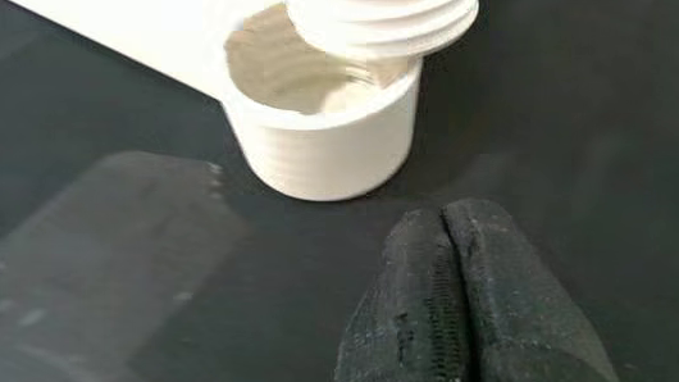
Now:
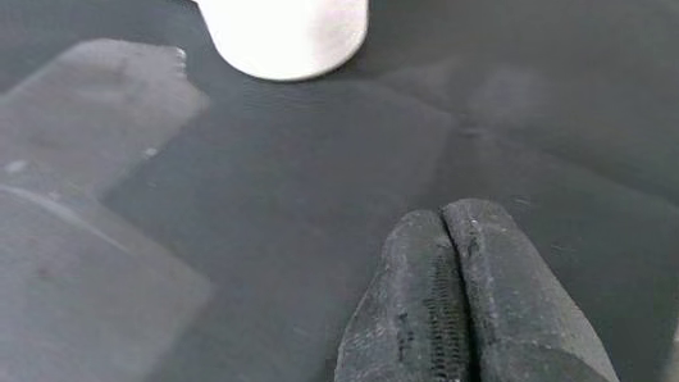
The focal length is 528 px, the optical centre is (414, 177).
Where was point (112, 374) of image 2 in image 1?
out of view
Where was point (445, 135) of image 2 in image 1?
hidden
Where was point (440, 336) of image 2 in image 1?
on the gripper
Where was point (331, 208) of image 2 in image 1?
hidden
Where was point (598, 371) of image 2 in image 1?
on the gripper
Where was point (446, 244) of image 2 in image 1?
on the gripper
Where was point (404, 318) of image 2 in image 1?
on the gripper
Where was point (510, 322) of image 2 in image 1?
on the gripper
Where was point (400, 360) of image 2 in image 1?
on the gripper
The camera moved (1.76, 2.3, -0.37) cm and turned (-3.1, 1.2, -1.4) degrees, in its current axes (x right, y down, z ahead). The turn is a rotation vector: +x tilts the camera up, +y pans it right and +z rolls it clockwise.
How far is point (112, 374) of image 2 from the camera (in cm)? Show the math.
In image 1: out of view, so can't triangulate
Depth by eye ~ 15.0 cm
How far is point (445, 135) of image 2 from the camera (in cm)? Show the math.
In image 1: hidden, so can't triangulate
Depth by eye ~ 20.7 cm
